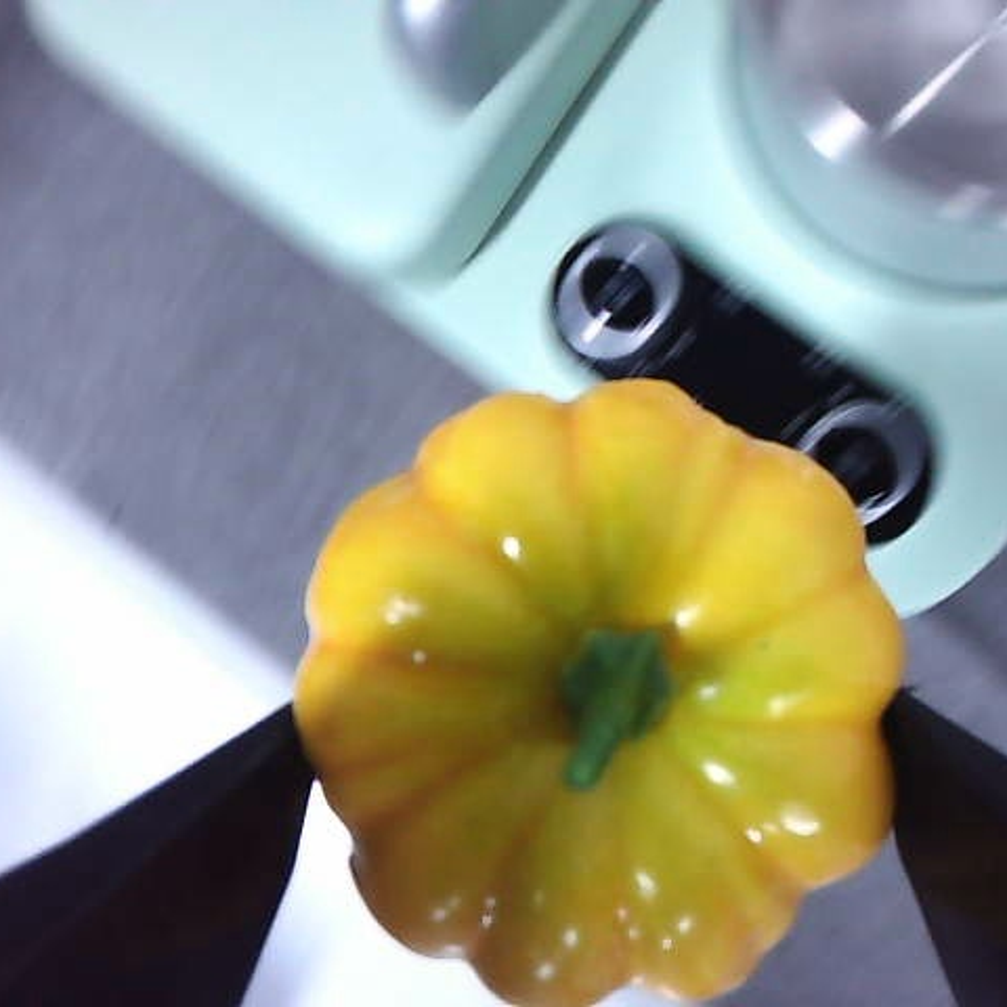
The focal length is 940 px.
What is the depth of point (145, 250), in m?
0.386
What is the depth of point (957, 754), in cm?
10.1
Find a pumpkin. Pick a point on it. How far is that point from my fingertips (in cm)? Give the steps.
Where the fingertips would meet: pixel (603, 727), depth ≈ 12.3 cm
Pumpkin: pixel (598, 682), depth ≈ 10.1 cm
Ahead = object depth - fingertip depth = 10.1 - 12.3 = -2.2 cm
Right of the fingertips ≈ -0.1 cm
Down from the fingertips ≈ -1.0 cm
Straight-line distance = sqrt(ahead^2 + right^2 + down^2) = sqrt((-2.2)^2 + (-0.1)^2 + (-1.0)^2) = 2.4 cm
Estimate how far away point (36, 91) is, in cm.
39.4
